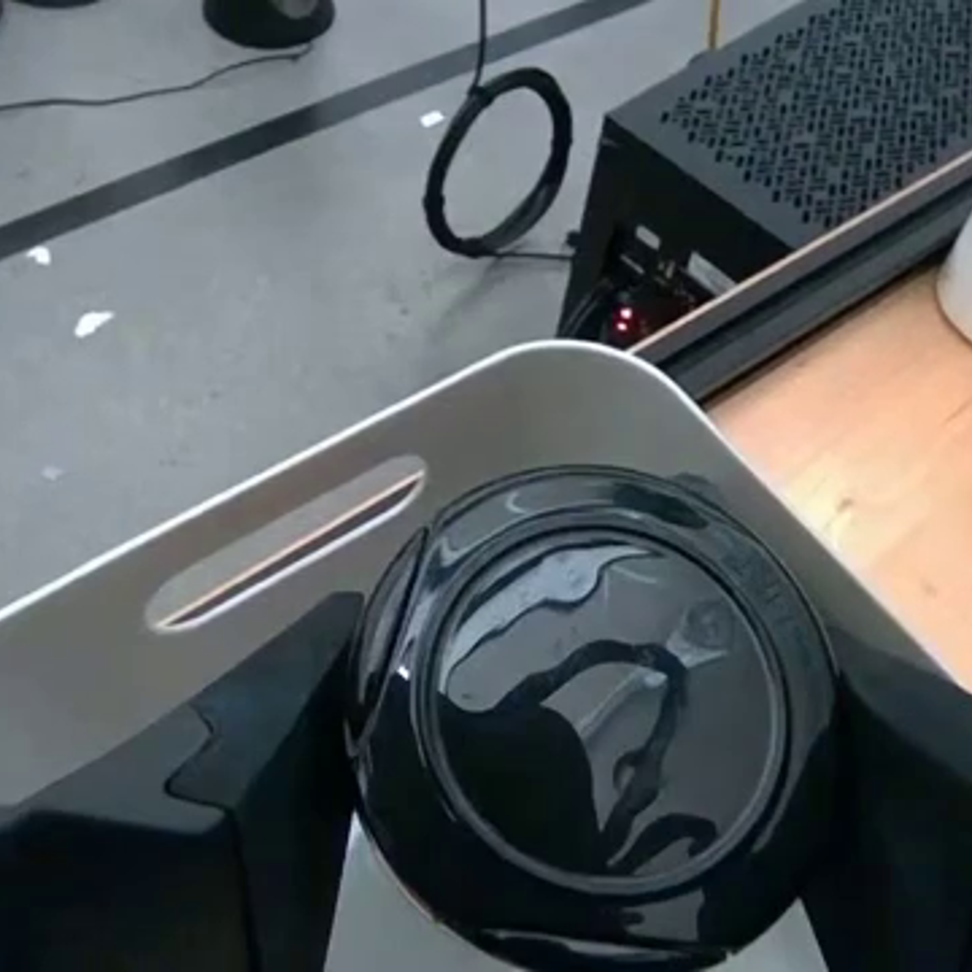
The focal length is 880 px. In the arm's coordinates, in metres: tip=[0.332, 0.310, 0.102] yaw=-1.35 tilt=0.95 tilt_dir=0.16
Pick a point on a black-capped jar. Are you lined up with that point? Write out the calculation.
Black-capped jar: at (589, 708)
Spot straight below the gripper: (549, 647)
Offset right in the picture ~ -0.002 m
Offset up in the picture ~ -0.018 m
Picture right, in the arm's axes = (cos(yaw), sin(yaw)) = (cos(-1.35), sin(-1.35)) = (0.219, -0.976)
Picture up, in the arm's axes = (-sin(yaw), cos(yaw)) = (0.976, 0.219)
Move = offset right * picture right + offset up * picture up = -0.002 * (0.219, -0.976) + (-0.018) * (0.976, 0.219) = (-0.018, -0.002) m
New position = tip + move = (0.332, 0.310) + (-0.018, -0.002) = (0.314, 0.308) m
Length of the move = sqrt((-0.018)**2 + (-0.002)**2) = 0.018 m
Lined up (within 0.02 m)? 0.018 < 0.02, so yes
